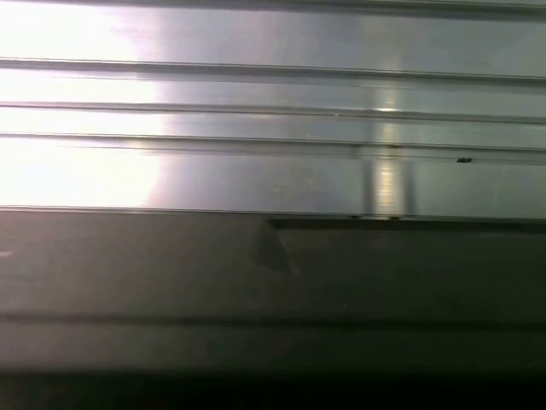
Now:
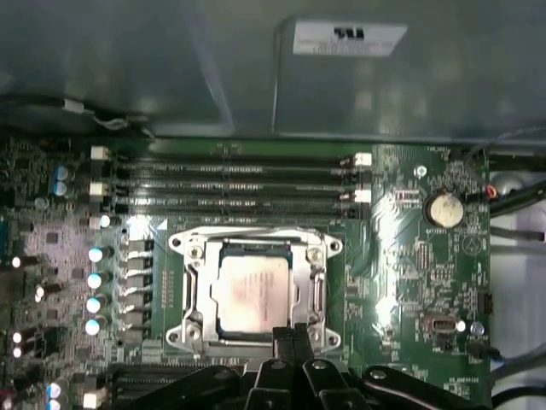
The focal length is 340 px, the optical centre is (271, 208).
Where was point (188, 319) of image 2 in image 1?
out of view
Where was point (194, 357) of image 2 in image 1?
out of view
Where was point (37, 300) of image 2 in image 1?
out of view
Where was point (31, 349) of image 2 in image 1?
out of view
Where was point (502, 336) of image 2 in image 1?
out of view
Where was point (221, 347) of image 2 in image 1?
out of view
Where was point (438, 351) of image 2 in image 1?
out of view
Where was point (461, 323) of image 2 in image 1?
out of view
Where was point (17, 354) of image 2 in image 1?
out of view
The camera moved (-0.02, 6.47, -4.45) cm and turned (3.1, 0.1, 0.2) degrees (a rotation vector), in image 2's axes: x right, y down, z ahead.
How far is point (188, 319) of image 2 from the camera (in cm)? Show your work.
In image 1: out of view, so can't triangulate
Estimated depth ≈ 19.6 cm
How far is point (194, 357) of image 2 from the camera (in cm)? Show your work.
In image 1: out of view, so can't triangulate
Estimated depth ≈ 19.8 cm
